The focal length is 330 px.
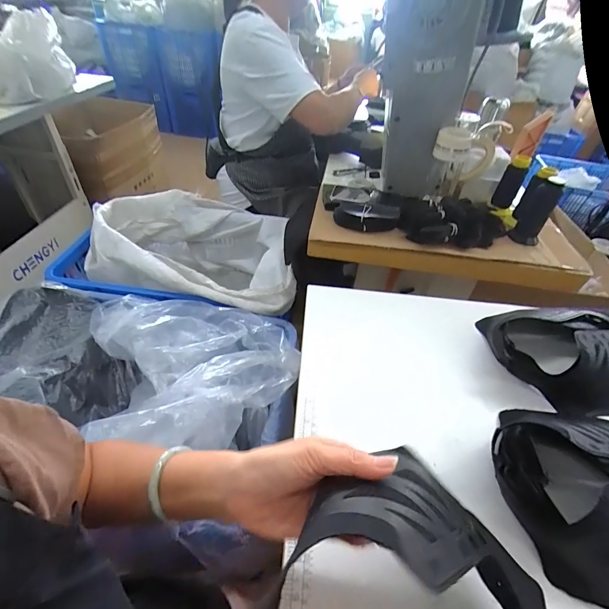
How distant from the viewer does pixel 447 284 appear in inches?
30.68

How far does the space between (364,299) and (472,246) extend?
26.5 centimetres

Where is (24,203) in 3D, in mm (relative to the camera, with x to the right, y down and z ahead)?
(-1341, -483, 1586)

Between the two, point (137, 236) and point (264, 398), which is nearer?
point (264, 398)

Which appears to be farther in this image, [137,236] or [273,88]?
[137,236]

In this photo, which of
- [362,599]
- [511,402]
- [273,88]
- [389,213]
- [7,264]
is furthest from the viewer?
[7,264]

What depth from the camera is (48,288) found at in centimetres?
69.6

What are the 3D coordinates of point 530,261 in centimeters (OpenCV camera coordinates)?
(43.4, -8.3, 63.4)

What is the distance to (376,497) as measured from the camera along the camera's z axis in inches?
8.11

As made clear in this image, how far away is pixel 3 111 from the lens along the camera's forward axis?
1092 mm

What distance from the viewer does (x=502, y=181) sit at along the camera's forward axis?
0.717 m

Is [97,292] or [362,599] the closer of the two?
[362,599]

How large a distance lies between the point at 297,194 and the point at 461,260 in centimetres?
57.6

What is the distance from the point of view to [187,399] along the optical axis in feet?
1.462

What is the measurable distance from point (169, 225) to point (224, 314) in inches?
16.30

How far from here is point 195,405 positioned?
45.9 centimetres

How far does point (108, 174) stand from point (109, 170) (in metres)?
0.030

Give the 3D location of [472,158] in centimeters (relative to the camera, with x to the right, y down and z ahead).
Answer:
(37.0, -32.2, 73.0)

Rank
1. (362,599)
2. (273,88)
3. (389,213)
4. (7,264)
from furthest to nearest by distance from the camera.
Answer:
(7,264) > (273,88) > (389,213) > (362,599)

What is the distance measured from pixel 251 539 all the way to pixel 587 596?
36.0 centimetres

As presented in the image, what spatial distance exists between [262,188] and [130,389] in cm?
69.4

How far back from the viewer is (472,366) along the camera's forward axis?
18.13 inches

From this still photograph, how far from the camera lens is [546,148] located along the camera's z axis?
7.301ft
